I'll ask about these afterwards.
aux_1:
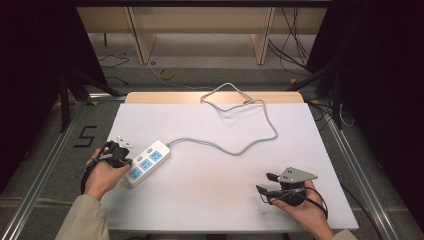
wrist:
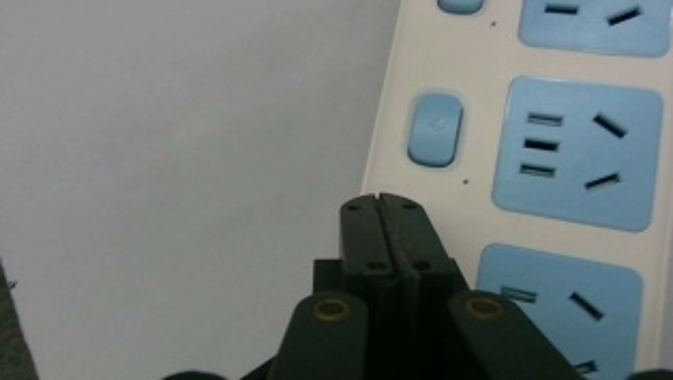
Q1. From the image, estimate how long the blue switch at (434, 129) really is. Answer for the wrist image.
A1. 0.02 metres

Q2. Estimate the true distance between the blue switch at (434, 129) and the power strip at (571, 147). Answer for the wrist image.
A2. 0.03 metres

